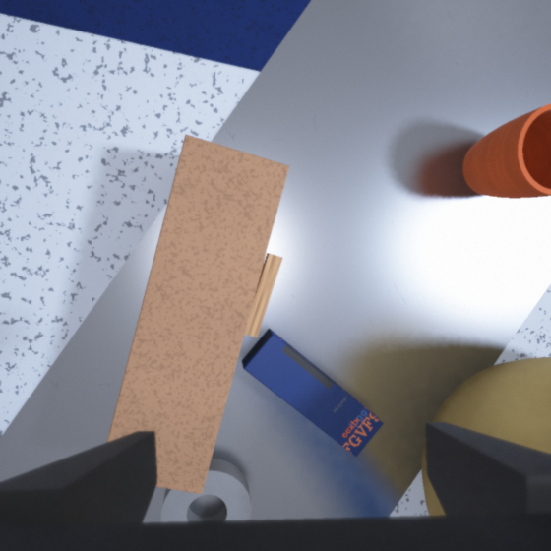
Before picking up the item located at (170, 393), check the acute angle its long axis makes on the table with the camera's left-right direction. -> 75 degrees.
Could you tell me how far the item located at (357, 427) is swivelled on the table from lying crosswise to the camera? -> 40 degrees.
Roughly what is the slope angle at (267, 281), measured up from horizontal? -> 1 degree.
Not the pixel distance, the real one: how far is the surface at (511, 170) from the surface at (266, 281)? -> 193 mm.
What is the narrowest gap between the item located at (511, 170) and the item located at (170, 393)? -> 156 mm.
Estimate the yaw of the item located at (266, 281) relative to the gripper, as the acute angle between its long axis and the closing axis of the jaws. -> 69 degrees.
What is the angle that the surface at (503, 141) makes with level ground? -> 88 degrees.
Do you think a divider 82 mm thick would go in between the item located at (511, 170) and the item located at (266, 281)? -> Yes.
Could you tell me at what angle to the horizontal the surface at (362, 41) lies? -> 0 degrees.
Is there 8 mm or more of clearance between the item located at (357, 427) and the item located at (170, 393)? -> Yes.
